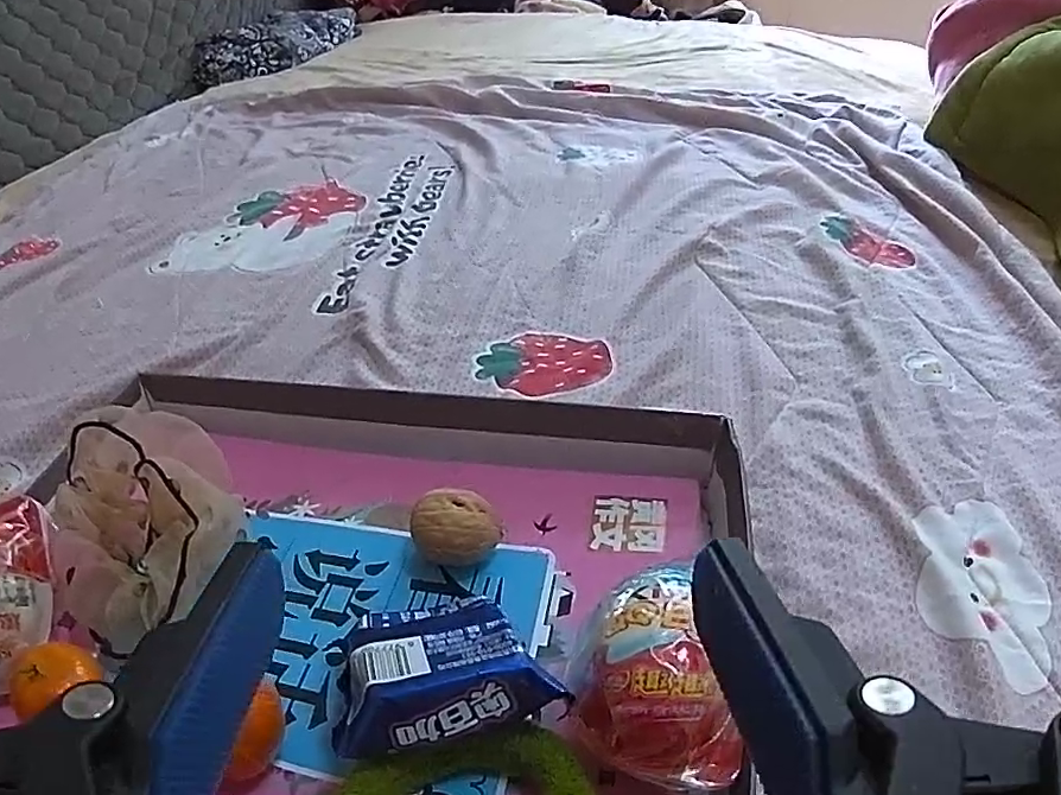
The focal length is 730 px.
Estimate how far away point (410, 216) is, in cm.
54.2
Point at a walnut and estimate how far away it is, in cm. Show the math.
Position in the image: (456, 525)
Endpoints: (410, 527), (502, 527)
Size in pixels = 502 - 410 = 92 px
Real size ≈ 3.5 cm
Depth = focal length × real size / size in pixels = 730 × 3.5 / 92 = 27.8 cm
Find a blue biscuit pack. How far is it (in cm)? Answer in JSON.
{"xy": [437, 674], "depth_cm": 19.0}
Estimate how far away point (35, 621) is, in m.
0.219
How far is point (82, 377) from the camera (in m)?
0.398
